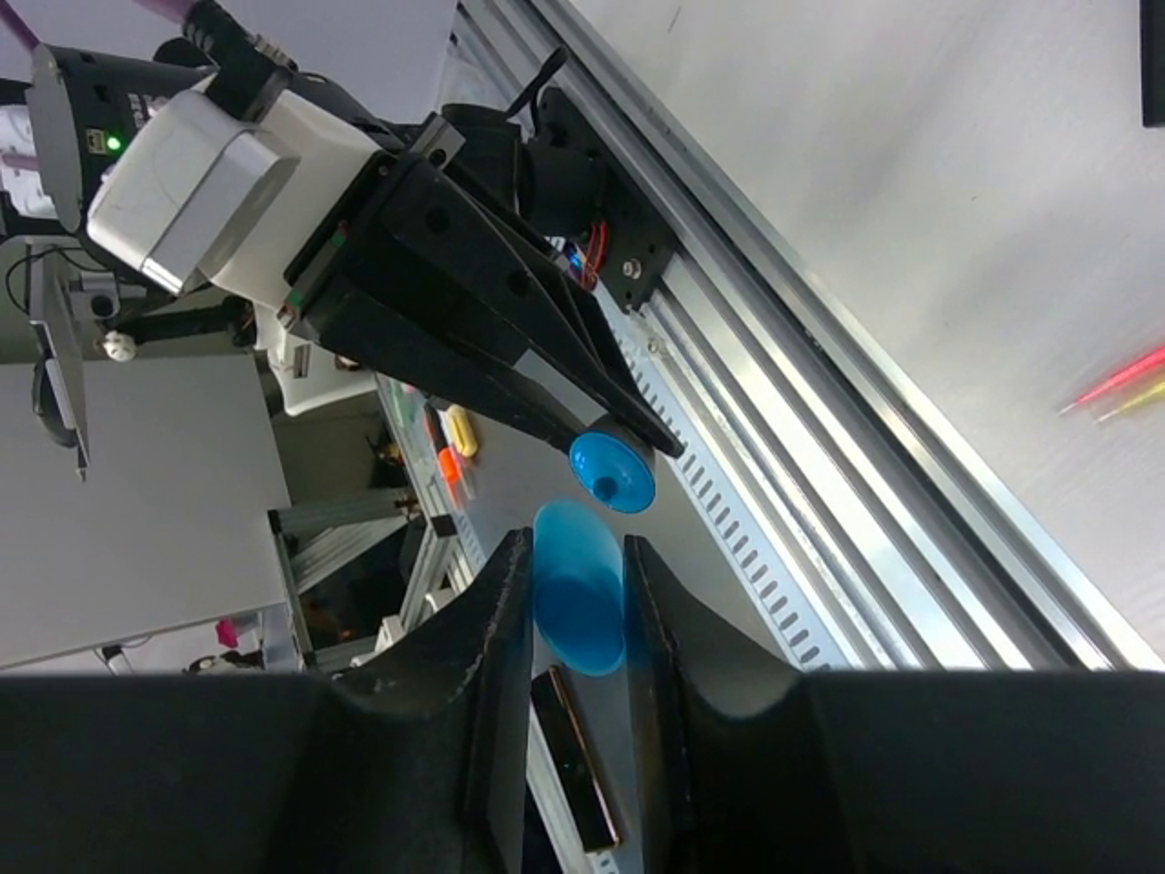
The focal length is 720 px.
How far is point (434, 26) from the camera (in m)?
0.697
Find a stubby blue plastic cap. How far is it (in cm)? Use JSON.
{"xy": [608, 465], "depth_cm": 19.5}
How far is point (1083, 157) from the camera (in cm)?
26.7
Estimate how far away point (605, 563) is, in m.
0.142
